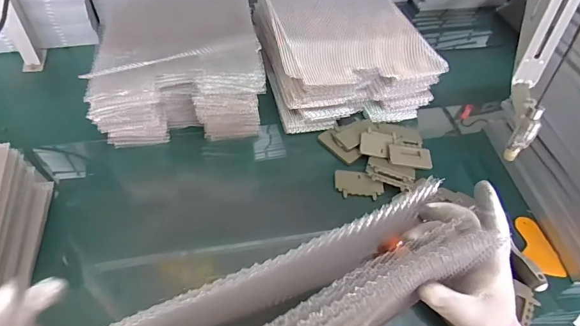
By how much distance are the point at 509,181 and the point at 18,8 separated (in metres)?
1.016

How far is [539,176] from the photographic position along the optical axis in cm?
67.2

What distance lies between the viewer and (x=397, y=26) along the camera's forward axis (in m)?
0.770

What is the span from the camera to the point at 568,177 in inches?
24.30

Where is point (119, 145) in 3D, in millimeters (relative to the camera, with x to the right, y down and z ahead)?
(-310, -32, 670)

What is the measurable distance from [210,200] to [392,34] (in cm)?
48.6

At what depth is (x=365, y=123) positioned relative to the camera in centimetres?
72.8

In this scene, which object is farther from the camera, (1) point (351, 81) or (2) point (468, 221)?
(1) point (351, 81)

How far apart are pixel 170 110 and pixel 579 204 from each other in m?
0.698

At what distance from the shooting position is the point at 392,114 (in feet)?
2.567

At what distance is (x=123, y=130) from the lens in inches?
25.92

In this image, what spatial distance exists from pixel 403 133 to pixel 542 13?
0.433 meters

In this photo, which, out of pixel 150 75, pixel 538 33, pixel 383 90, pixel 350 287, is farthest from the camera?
pixel 383 90

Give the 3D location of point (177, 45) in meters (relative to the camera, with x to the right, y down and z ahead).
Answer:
(-0.191, -0.199, 0.639)

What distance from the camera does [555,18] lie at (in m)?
0.313

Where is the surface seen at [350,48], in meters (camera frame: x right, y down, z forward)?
(0.113, -0.217, 0.730)

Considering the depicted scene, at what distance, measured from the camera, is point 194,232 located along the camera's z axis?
2.523ft

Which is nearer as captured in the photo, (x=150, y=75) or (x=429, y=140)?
(x=150, y=75)

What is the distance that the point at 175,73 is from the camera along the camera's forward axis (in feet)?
1.940

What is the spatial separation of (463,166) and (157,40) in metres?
0.672

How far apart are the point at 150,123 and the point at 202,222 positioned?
0.237 meters

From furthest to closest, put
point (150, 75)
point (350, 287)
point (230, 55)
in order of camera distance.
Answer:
point (230, 55) > point (150, 75) > point (350, 287)

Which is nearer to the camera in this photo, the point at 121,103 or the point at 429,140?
the point at 121,103
